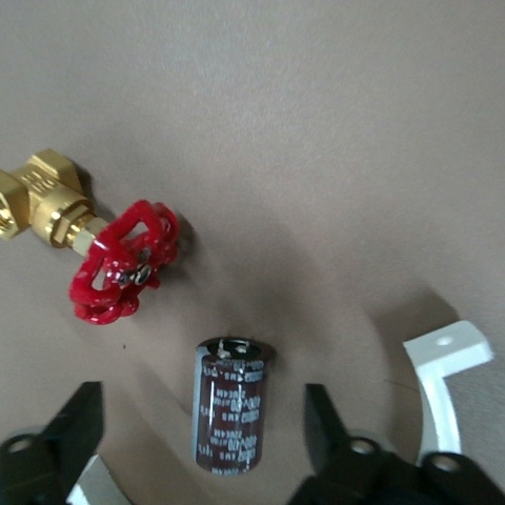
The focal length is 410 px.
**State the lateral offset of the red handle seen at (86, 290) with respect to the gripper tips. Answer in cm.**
3.6 centimeters left

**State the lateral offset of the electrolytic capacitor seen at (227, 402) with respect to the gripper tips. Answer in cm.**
1.0 centimeters right

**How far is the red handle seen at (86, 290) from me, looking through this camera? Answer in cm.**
13.3 centimeters

